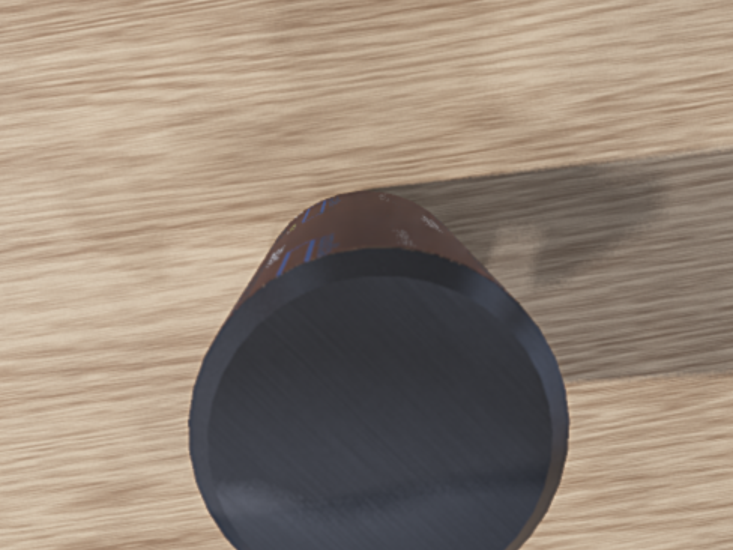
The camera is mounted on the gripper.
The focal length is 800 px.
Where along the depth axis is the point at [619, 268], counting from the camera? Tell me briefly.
25.4 cm, roughly.
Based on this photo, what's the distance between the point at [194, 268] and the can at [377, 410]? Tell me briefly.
approx 13.3 cm
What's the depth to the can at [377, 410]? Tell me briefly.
13.3 cm from the camera.
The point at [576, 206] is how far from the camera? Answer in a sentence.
It's roughly 25.0 cm from the lens.
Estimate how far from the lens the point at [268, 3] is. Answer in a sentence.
I'd estimate 23.7 cm.
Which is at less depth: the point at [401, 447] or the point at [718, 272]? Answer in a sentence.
It looks like the point at [401, 447] is nearer.
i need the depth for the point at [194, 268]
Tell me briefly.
Close to 25.1 cm.
